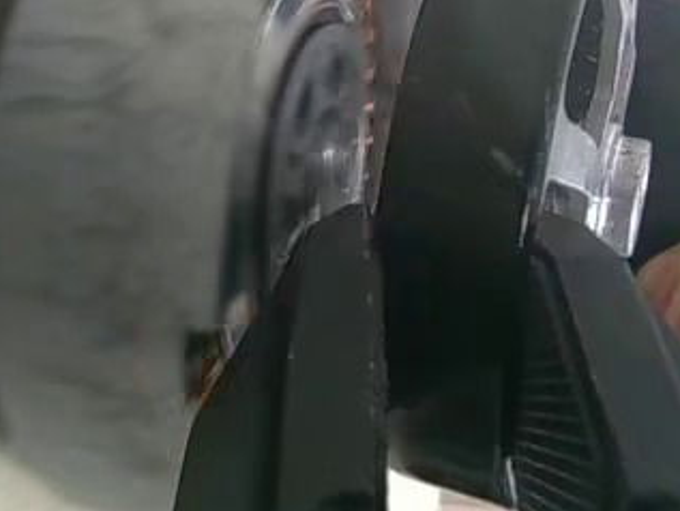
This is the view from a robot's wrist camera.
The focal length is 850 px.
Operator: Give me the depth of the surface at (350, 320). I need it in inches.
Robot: About 3 inches from the camera.
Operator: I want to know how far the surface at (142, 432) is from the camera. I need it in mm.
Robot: Somewhere near 92 millimeters.
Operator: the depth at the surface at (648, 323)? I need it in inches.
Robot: 3 inches, roughly.
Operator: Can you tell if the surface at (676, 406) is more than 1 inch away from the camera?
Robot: Yes
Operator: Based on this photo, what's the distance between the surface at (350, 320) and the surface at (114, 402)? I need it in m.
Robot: ~0.03 meters
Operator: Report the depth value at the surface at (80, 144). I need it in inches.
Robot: Around 3 inches.
